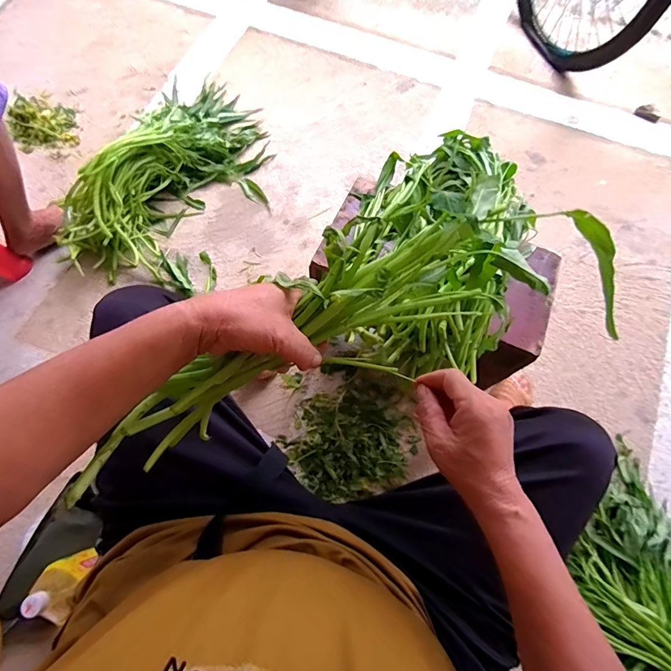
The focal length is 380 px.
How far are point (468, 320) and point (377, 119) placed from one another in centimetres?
92.6

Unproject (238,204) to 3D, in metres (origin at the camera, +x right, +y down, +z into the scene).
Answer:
(-0.267, -0.360, 1.054)

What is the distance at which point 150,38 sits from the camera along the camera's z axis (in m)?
1.232

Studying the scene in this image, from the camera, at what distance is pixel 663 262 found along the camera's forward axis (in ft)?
3.373

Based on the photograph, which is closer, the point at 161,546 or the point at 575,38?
the point at 161,546

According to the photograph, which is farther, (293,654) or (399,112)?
(399,112)

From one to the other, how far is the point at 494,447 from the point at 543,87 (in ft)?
4.630

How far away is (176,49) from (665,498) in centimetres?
180.6

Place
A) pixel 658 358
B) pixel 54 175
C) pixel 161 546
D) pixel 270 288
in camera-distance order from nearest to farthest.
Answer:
1. pixel 270 288
2. pixel 161 546
3. pixel 658 358
4. pixel 54 175

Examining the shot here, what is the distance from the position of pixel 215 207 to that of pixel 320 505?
86.2 centimetres

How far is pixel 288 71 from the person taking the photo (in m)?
1.221

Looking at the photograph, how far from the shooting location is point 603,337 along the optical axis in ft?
3.067

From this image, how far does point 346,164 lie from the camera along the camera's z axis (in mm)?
1118

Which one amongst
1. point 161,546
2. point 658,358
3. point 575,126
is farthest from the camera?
point 575,126

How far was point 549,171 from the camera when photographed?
1.123 meters

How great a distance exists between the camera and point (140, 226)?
97.7 cm

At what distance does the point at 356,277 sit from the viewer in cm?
32.6

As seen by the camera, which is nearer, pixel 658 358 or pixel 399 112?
pixel 658 358

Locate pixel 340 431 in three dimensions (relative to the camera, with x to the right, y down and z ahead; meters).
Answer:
(0.012, 0.212, 0.834)

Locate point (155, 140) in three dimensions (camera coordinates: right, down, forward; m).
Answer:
(-0.436, -0.473, 0.935)

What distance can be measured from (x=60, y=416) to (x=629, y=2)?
196.9 centimetres

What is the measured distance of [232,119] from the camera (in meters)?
1.129

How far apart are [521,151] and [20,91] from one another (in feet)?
4.872
